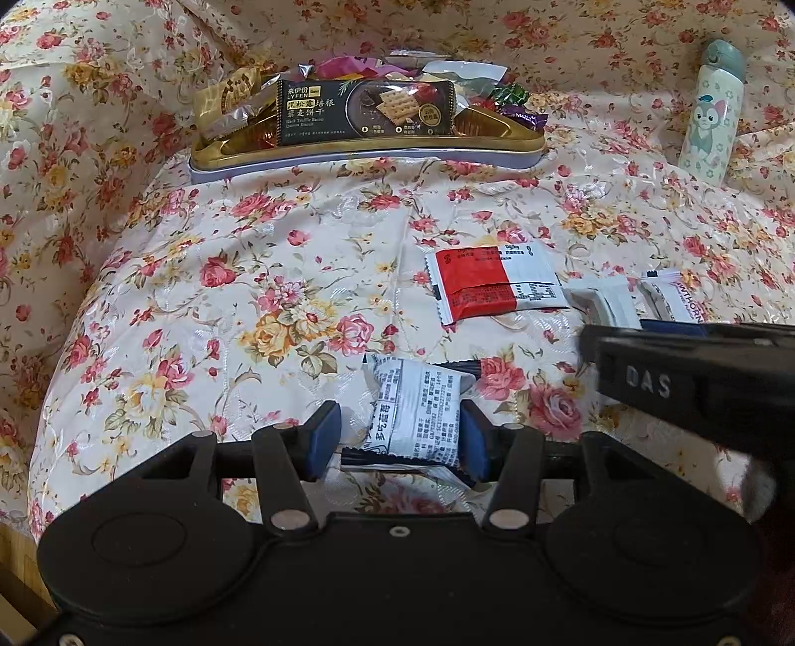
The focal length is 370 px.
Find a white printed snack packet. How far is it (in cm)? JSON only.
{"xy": [415, 418], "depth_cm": 13.5}
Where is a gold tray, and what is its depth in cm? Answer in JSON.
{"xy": [481, 128], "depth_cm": 25.9}
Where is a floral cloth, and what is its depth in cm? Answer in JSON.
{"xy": [236, 303], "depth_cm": 19.6}
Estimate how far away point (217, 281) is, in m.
0.21
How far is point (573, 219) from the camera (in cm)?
24.4
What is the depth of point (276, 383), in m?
0.17
